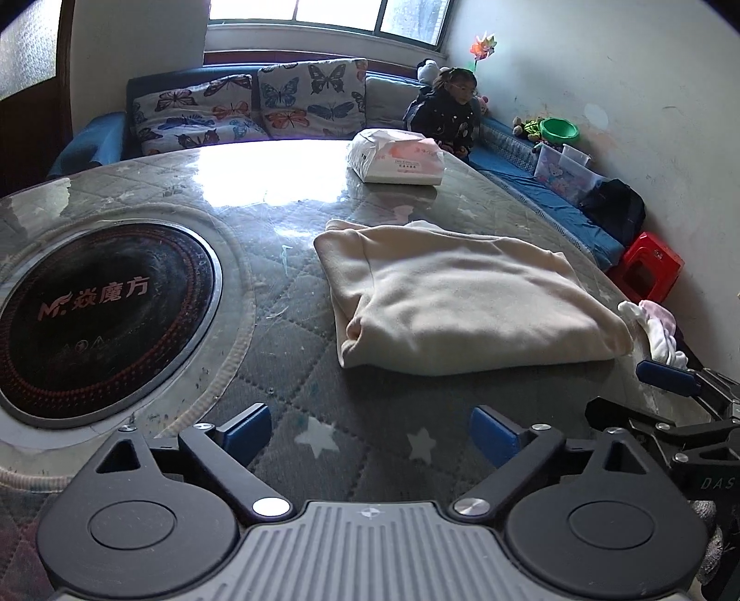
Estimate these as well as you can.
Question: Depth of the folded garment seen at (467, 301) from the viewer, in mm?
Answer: 254

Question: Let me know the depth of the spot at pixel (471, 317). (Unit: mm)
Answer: 239

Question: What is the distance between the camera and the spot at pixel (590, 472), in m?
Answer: 0.064

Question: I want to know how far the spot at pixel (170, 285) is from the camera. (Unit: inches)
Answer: 9.6

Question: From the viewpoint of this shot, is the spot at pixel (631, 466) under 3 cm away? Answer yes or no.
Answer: No

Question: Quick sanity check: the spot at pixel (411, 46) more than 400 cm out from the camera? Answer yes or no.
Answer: No

